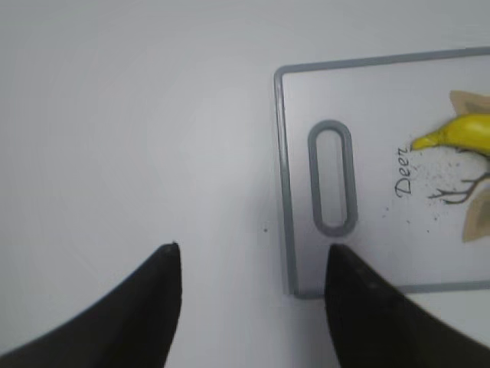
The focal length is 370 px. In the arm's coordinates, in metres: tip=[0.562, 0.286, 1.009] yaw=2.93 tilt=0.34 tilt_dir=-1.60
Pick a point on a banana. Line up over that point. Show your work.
Banana: at (467, 132)
Where the gripper would land: (266, 201)
Gap right in the image ≈ 0.171 m
Gap up in the image ≈ 0.065 m
Image right, in the arm's axes = (cos(yaw), sin(yaw)) = (cos(2.93), sin(2.93)) = (-0.978, 0.210)
Image up, in the arm's axes = (-sin(yaw), cos(yaw)) = (-0.210, -0.978)
Move = gap right × image right + gap up × image up = 0.171 × (-0.978, 0.210) + 0.065 × (-0.210, -0.978) = (-0.181, -0.028) m
New position = tip + move = (0.562, 0.286) + (-0.181, -0.028) = (0.381, 0.258) m
Length of the move = √((-0.181)² + (-0.028)²) = 0.183 m
Lined up before the move (within 0.02 m)? 0.183 ≥ 0.02, so no
